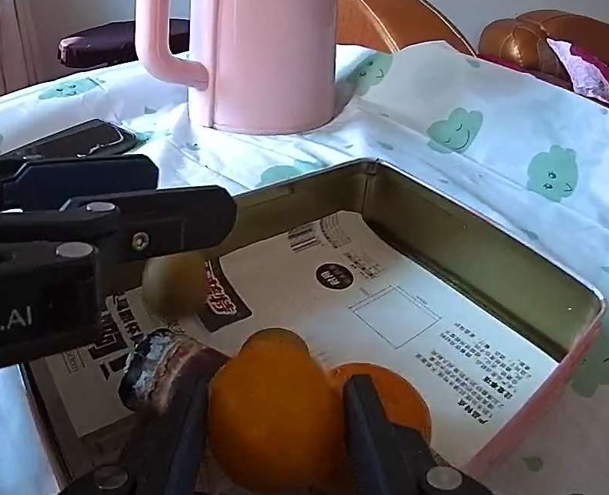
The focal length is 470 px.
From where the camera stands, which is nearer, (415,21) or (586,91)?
(415,21)

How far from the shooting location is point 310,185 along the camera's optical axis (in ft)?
0.777

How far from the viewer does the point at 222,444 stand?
9.8cm

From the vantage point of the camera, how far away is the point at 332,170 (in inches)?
9.44

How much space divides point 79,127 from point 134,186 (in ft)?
0.876

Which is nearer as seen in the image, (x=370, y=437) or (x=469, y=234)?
(x=370, y=437)

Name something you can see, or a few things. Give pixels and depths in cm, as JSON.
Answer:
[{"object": "pink-rimmed metal tray", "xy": [470, 367], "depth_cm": 19.4}, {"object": "pink kettle", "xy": [258, 6], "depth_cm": 33.9}, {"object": "orange fruit", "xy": [266, 414], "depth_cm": 9.6}]

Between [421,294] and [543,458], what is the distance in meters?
0.103

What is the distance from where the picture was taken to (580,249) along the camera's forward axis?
0.933 feet

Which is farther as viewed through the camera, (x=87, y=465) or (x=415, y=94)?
(x=415, y=94)

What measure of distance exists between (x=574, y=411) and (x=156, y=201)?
190 millimetres

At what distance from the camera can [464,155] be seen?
1.240 feet

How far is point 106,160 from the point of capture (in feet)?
0.496

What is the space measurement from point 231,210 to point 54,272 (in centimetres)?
7.5

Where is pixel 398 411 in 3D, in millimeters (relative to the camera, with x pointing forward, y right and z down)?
(136, 29, 50)

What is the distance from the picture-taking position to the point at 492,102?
39.3 cm

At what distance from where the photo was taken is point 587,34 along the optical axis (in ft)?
7.411

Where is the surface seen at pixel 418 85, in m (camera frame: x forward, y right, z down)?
(0.428, 0.111, -0.156)
